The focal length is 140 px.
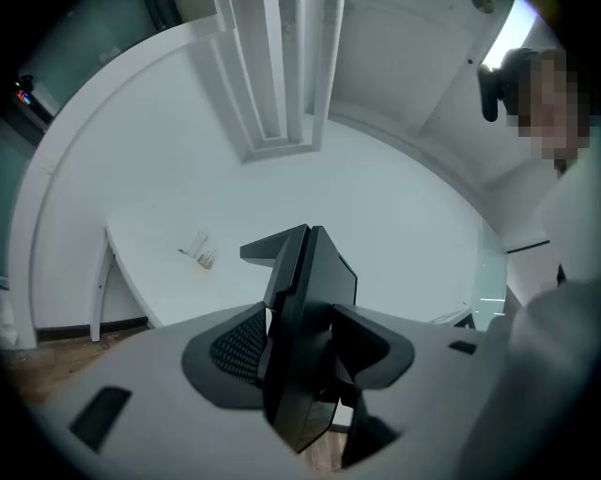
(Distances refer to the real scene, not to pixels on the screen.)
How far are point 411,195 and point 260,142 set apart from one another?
1.395 metres

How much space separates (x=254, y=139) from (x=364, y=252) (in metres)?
1.257

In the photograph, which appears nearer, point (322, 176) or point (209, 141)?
point (209, 141)

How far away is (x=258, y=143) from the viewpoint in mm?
1123

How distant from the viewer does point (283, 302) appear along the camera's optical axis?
0.101 metres

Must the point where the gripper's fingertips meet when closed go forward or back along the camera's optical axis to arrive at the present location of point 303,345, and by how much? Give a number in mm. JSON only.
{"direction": "back", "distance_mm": 25}

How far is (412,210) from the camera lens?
3.030 ft

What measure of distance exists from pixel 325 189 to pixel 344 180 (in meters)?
0.175

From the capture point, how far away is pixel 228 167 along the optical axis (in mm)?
965

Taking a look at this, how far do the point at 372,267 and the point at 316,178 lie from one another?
0.738 meters

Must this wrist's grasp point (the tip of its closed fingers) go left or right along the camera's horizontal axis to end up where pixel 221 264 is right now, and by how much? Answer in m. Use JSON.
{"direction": "left", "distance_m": 0.540}

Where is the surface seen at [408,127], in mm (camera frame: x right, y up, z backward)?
(1446, 1500, -1321)

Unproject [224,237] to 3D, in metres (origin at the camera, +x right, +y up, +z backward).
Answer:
(-0.526, 0.006, -0.911)

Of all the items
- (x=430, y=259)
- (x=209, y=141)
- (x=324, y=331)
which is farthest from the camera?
(x=430, y=259)

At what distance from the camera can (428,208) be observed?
931mm

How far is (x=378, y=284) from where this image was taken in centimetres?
79.5

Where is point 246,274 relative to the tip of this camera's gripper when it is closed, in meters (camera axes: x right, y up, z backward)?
(-0.350, -0.172, -0.734)

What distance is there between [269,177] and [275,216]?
0.343 m

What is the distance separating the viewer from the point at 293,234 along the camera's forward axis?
0.123 meters

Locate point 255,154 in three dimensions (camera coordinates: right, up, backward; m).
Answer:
(-0.395, 0.742, -1.104)

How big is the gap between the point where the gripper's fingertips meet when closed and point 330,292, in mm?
20

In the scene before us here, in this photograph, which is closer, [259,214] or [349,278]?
[349,278]

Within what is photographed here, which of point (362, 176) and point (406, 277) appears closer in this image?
point (406, 277)

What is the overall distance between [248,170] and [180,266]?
909 mm

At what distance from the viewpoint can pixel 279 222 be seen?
92.1 cm

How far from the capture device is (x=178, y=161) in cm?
58.4

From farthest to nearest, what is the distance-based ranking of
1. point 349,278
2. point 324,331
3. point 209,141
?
point 209,141
point 349,278
point 324,331
